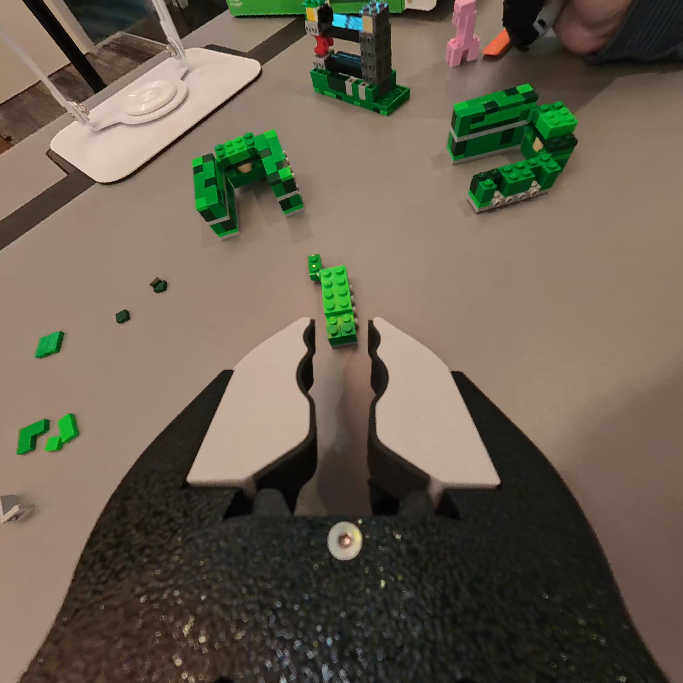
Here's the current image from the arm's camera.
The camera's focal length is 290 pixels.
Between the spot at pixel column 598, row 49 and the spot at pixel column 88, row 26, the one closer to the camera is the spot at pixel column 598, row 49.
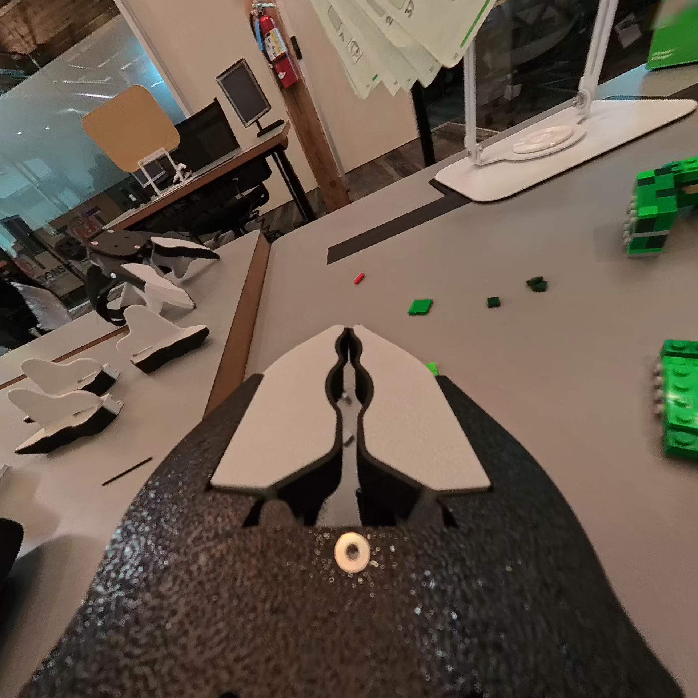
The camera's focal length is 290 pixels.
Between the spot at pixel column 681, row 362 and the spot at pixel column 71, row 295, the one closer to the camera is the spot at pixel column 681, row 362.
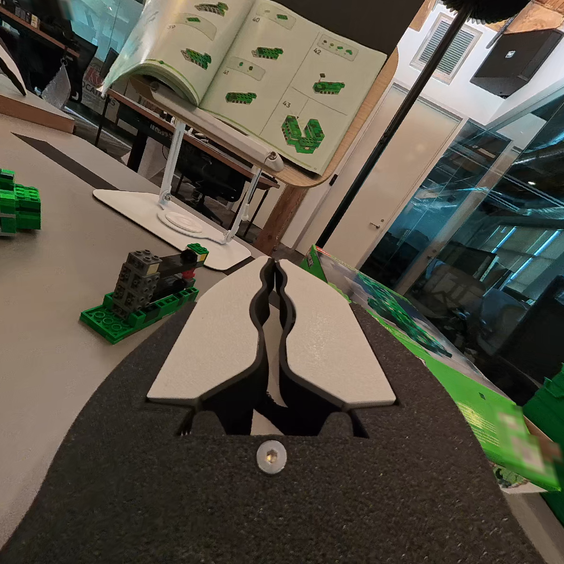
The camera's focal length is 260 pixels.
Between the spot at pixel column 336, row 357 and the spot at pixel column 504, row 67, the one closer to the camera is the spot at pixel column 336, row 357.
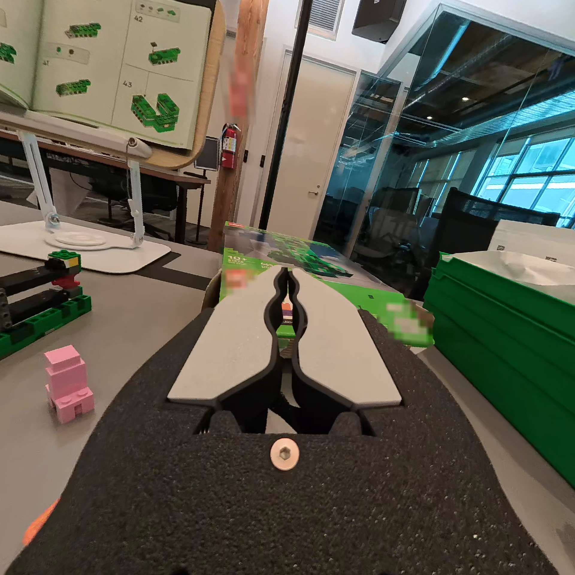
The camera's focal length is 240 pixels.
Between the spot at pixel column 269, row 59 and the spot at pixel column 381, row 134, the one closer to the camera is the spot at pixel column 269, row 59.
